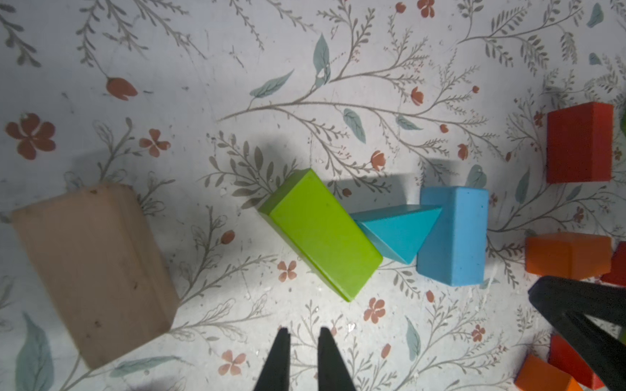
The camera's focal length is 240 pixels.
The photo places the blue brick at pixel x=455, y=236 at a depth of 0.146 m.
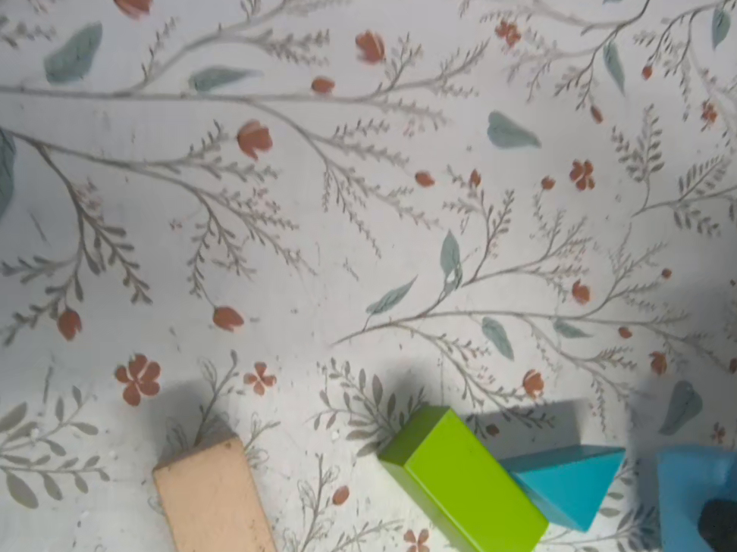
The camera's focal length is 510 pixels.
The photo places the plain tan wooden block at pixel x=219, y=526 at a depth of 0.159 m.
